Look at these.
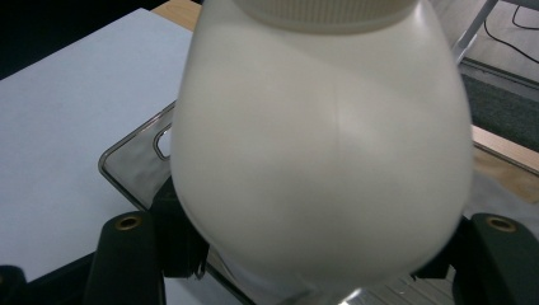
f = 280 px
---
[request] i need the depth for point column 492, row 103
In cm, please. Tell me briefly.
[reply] I'd say 115.8 cm.
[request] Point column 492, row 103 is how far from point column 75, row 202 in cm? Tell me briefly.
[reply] About 146.6 cm apart.
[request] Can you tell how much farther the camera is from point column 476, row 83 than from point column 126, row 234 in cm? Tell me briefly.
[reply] About 115.9 cm.
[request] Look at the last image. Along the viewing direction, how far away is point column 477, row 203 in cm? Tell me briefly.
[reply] I'd estimate 19.7 cm.
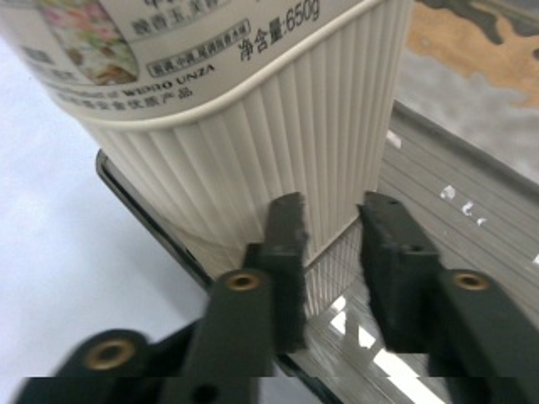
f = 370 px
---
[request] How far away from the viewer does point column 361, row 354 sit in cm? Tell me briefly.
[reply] 15.1 cm from the camera.
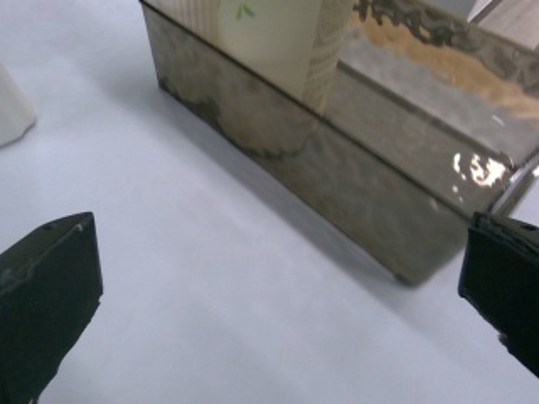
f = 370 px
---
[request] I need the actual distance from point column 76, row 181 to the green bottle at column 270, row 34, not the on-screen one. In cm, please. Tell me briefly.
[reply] About 16.4 cm apart.
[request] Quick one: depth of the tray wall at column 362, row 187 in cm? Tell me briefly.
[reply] The tray wall at column 362, row 187 sits about 19.8 cm away.
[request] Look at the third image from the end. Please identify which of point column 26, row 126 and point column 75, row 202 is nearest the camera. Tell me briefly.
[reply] Going with point column 75, row 202.
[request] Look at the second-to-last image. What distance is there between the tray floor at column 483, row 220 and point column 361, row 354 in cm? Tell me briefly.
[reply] About 8.9 cm.
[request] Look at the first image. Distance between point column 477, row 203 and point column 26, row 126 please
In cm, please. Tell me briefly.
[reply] Estimated: 40.6 cm.
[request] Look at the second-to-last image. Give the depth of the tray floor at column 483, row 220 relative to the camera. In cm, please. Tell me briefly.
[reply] About 17.1 cm from the camera.
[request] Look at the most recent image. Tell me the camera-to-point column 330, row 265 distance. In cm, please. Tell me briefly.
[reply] Its depth is about 22.9 cm.
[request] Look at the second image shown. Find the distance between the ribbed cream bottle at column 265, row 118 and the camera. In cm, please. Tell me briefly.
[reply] That's 8.4 cm.
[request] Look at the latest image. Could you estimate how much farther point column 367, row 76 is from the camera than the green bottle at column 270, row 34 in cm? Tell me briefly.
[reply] Roughly 14.2 cm.
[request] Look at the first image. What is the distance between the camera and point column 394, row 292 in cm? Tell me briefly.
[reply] It's 18.7 cm away.
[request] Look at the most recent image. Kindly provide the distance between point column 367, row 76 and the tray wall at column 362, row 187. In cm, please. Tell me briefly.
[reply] About 17.8 cm.
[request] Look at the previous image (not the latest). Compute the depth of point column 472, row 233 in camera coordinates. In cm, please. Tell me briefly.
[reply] I'd say 16.9 cm.
